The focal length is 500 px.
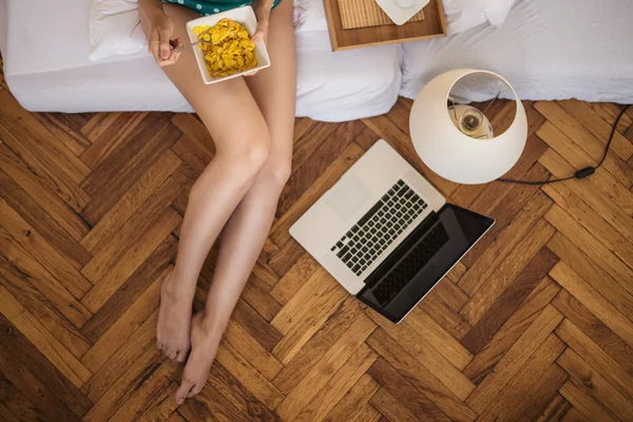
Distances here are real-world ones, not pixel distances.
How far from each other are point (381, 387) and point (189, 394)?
0.48 meters

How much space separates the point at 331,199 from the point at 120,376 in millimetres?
696

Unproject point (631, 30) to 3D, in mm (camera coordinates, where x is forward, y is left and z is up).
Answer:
(1160, -728, 419)

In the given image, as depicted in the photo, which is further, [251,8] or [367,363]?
[367,363]

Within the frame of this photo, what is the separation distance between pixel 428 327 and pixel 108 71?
3.31ft

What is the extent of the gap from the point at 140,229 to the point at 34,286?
1.00 ft

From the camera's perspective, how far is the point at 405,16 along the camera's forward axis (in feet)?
3.69

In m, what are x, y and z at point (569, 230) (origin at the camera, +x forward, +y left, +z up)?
(1.34, -0.68, -0.05)

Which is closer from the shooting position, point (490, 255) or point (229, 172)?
point (229, 172)

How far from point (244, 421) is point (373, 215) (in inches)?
24.1

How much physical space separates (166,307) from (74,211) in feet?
1.21

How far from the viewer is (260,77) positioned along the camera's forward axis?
1.07 m

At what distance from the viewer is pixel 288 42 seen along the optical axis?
1069mm

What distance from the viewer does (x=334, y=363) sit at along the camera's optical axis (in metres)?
1.29

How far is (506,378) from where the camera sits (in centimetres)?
130

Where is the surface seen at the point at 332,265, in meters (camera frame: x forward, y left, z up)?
(1.27, -0.04, -0.14)

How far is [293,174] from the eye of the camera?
1342 mm

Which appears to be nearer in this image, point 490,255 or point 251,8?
point 251,8

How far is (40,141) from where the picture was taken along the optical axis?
4.41 feet

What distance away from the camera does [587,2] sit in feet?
3.84

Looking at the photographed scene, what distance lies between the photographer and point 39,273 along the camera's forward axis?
1.30 m
